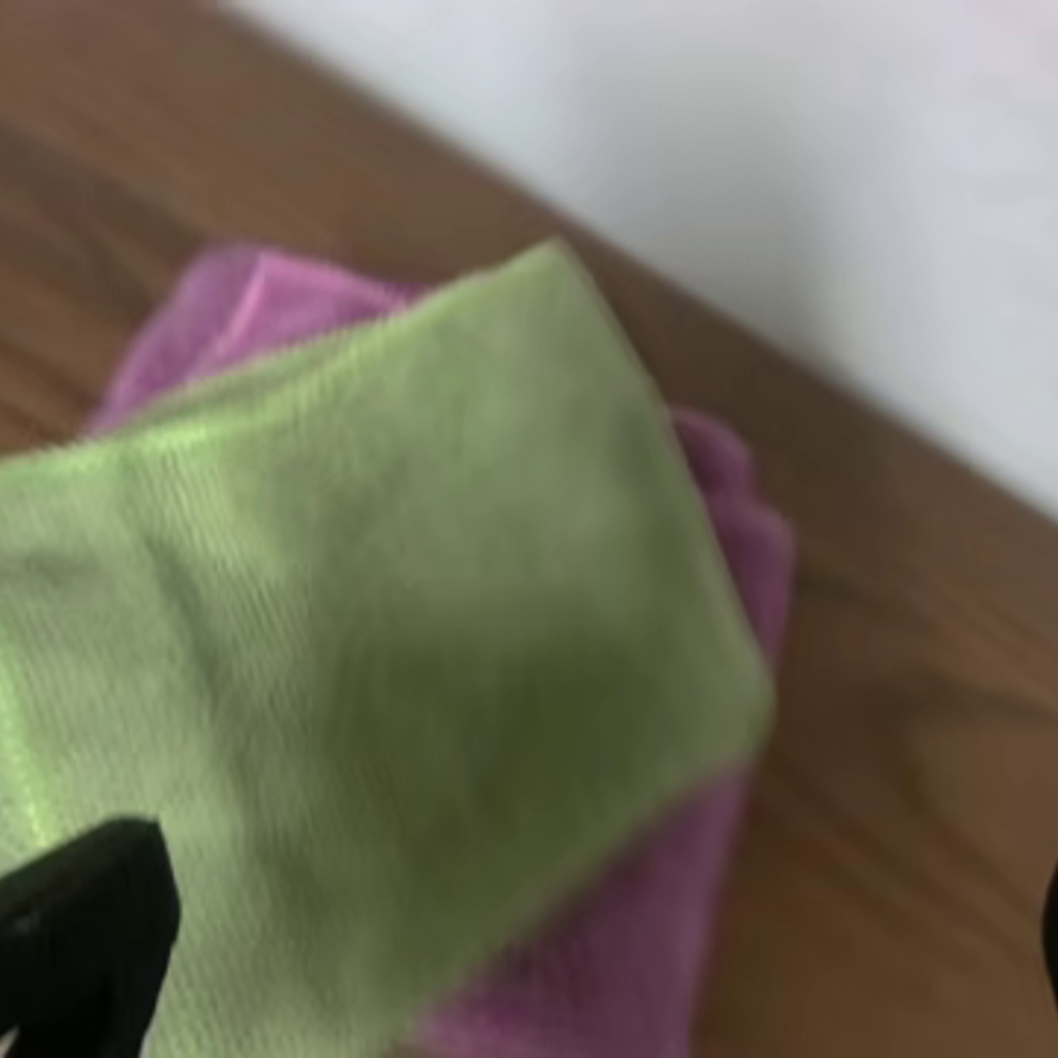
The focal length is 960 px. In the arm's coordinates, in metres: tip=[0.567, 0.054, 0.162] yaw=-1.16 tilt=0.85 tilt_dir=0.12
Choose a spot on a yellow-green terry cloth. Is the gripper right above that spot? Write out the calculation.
Yellow-green terry cloth: pixel (321, 621)
Going straight down, the gripper lands at: (449, 869)
Gap right in the image ≈ -0.026 m
Gap up in the image ≈ 0.041 m
Image right, in the arm's axes = (cos(yaw), sin(yaw)) = (cos(-1.16), sin(-1.16)) = (0.399, -0.917)
Image up, in the arm's axes = (-sin(yaw), cos(yaw)) = (0.917, 0.399)
Move = gap right × image right + gap up × image up = -0.026 × (0.399, -0.917) + 0.041 × (0.917, 0.399) = (0.027, 0.040) m
Goal = tip + move = (0.567, 0.054) + (0.027, 0.040) = (0.594, 0.094) m
Distance to move = √(0.027² + 0.040²) = 0.048 m
Lined up (within 0.02 m)? 0.048 ≥ 0.02, so no
